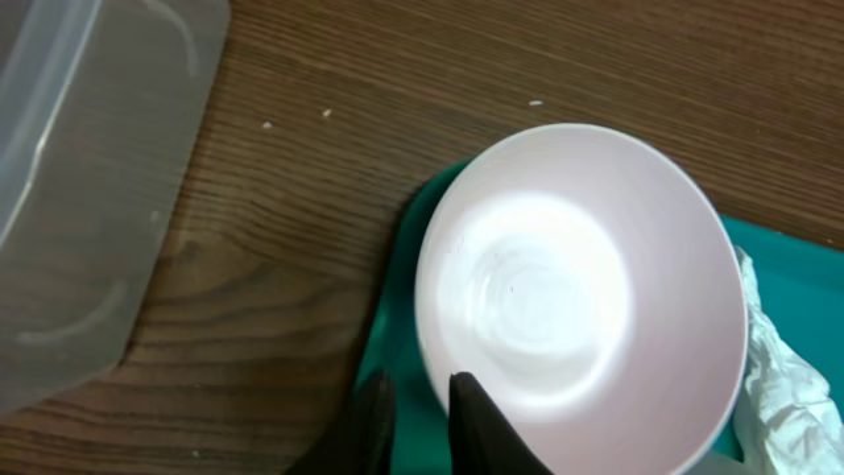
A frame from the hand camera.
**Would lining up on the teal tray at <798, 265> mean heading right?**
Yes

**Along the approach direction, how far is the teal tray at <798, 265> past the fingertips (m)? A rough figure will do. Just the number.**
0.11

